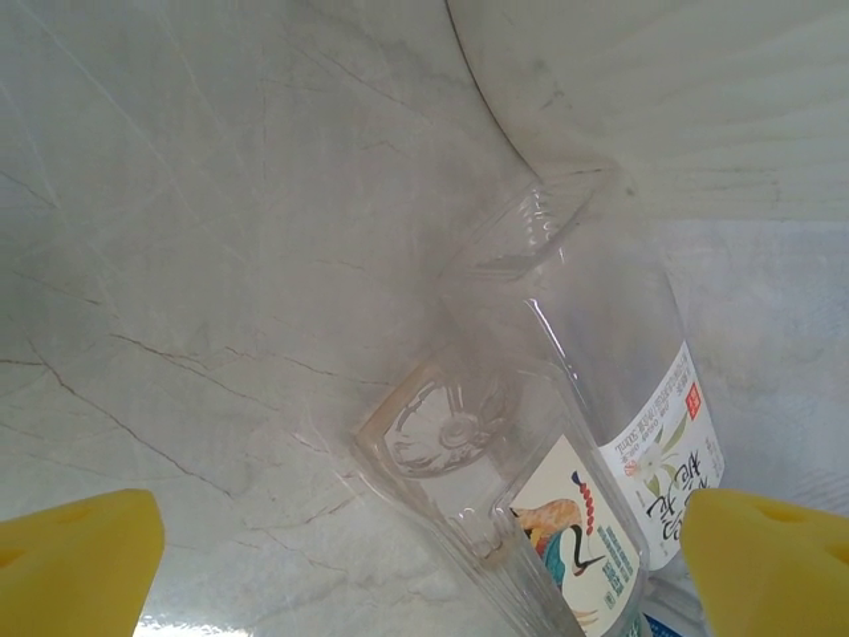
tcp to the white label seen at (663, 445) along the approach axis, how far
(in centimetres) A rough figure will do. Reply in plain English.
The along-axis distance from the fingertips to the white label seen at (663, 445) works out to 8 centimetres.
Sideways move to line up with the crane label seen at (584, 531), please. (in centimetres) A rough figure will do. Reply in plain English.
The left-right offset of the crane label seen at (584, 531) with respect to the end effector is 5 centimetres to the right.
How far is the crane label seen at (584, 531) in front of your fingers, counting only the direction they point, in centimetres? A rough figure will do. Reply in plain English.
In the pointing direction, the distance still to close between the jaws and the crane label seen at (584, 531) is 4 centimetres.
My fingers vs the white label seen at (663, 445): how far apart, left to right, in centimetres? A rough figure will do. Reply in plain English.
The left-right offset of the white label seen at (663, 445) with respect to the end effector is 9 centimetres to the right.
Based on the hand-eye camera, up or down to aim at the crane label seen at (584, 531)? Reply in plain English.
For the fingers to point right at the crane label seen at (584, 531), the wrist-cam view says move down.
